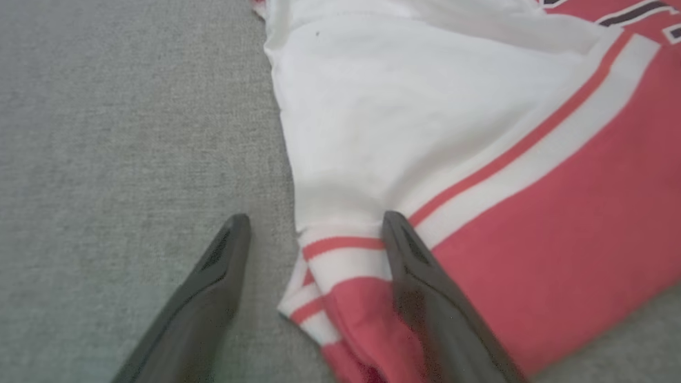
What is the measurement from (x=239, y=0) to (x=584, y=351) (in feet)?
0.657

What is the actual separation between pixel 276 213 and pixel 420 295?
47 mm

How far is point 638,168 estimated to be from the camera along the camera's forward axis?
10.6 centimetres

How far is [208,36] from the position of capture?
0.490 ft

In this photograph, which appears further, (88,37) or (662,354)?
(88,37)

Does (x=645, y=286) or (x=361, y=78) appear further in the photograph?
(x=361, y=78)

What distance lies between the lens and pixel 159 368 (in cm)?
5.6

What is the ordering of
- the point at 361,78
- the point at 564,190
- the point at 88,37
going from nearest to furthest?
the point at 564,190, the point at 361,78, the point at 88,37

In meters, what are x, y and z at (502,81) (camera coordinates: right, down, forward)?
(0.057, -0.039, 0.123)

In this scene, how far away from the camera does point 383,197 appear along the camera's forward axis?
10.3 cm

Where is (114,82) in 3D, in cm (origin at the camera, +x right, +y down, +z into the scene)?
(-9.1, -4.4, 12.9)

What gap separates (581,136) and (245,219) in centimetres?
10.8

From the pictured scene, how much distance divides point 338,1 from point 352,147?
7.9 cm

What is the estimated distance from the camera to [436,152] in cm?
10.9

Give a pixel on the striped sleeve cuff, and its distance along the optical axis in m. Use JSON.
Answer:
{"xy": [328, 257], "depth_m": 0.090}

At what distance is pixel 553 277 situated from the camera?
91 mm

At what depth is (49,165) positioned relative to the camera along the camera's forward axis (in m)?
0.104

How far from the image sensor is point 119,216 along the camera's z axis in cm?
9.6
